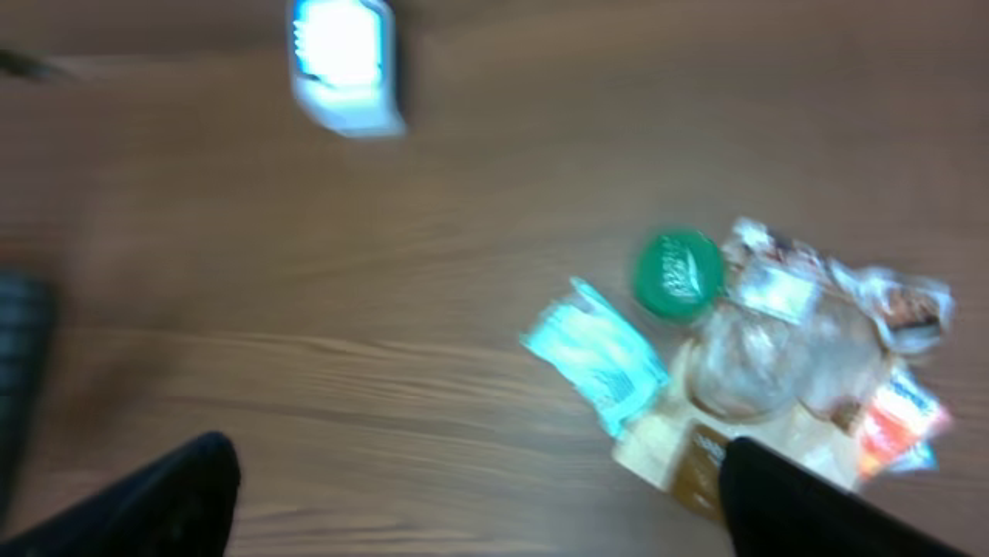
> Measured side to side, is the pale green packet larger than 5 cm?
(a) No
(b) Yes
(b)
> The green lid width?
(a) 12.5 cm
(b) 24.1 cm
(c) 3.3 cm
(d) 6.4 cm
(d)
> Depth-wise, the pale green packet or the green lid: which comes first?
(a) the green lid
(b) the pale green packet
(a)
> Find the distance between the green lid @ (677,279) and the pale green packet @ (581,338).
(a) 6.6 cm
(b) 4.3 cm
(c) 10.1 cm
(c)
